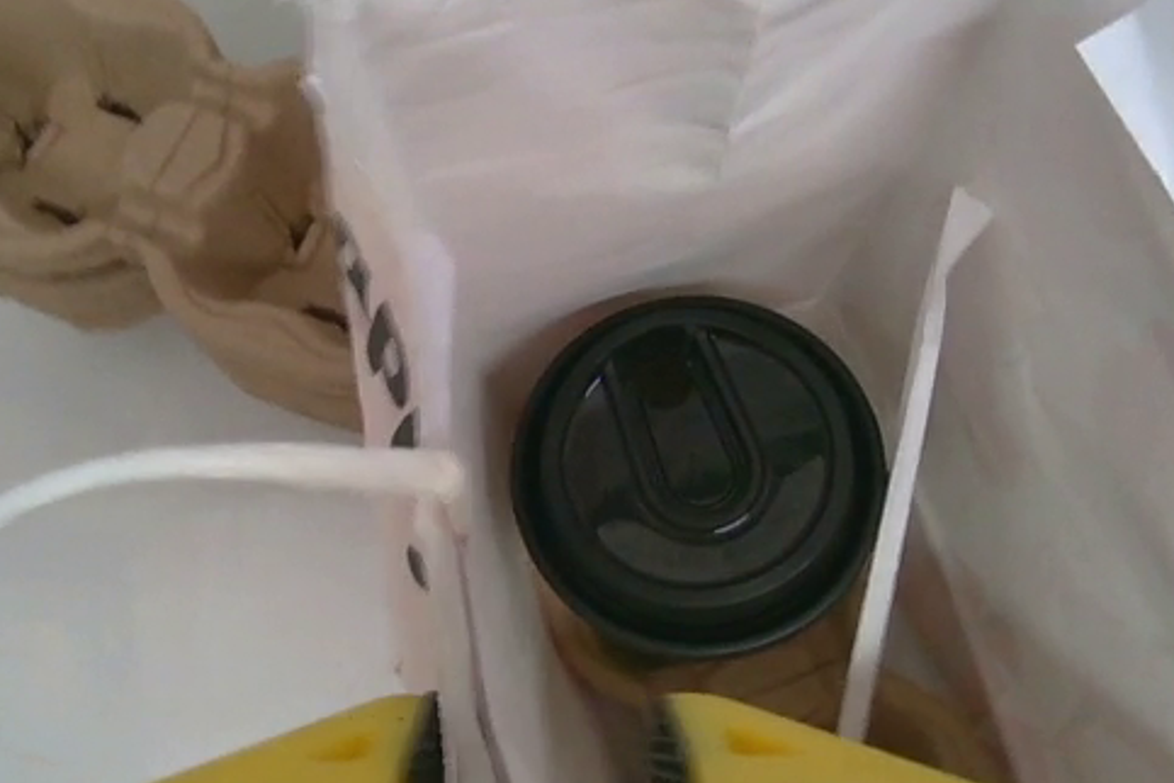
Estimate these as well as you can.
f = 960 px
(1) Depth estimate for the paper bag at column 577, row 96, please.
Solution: It's roughly 14.1 cm from the lens.
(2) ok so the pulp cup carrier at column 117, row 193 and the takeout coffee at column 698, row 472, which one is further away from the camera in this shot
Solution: My answer is the pulp cup carrier.
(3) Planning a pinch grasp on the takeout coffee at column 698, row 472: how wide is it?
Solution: roughly 8.5 cm
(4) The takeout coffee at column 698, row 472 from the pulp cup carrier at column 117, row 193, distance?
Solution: Looks like 20.3 cm.
